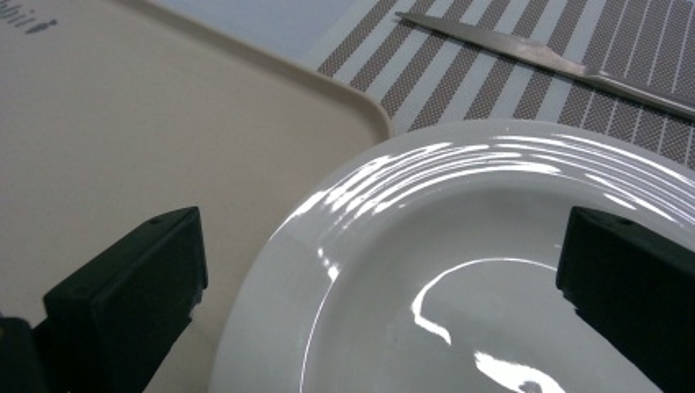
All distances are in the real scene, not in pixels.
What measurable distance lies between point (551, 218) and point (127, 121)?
0.712ft

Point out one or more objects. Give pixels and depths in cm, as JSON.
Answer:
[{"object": "plate", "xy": [492, 271], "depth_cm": 14.7}, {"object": "tray", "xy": [148, 130], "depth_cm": 19.2}, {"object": "knife", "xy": [558, 56], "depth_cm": 21.5}]

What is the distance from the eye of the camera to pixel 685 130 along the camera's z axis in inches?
7.53

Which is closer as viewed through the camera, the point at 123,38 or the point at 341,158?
the point at 341,158

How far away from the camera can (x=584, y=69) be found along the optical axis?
8.23 inches

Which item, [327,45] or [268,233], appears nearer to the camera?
[268,233]

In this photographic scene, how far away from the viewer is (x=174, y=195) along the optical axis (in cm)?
17.3

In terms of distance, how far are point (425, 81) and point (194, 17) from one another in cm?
16.1

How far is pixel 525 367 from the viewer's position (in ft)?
0.433

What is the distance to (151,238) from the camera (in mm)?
71

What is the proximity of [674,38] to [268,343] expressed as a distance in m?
0.298

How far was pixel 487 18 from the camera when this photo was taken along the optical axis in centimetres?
23.7

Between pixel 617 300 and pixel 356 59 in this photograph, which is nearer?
pixel 617 300

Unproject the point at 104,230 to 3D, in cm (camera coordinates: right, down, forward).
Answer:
(-11.3, 1.6, 16.5)

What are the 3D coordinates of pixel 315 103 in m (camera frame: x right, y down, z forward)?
(-0.017, -0.051, 0.199)

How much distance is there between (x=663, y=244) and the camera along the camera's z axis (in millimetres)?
69

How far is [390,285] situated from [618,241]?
3.20 inches

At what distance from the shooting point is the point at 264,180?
0.580ft
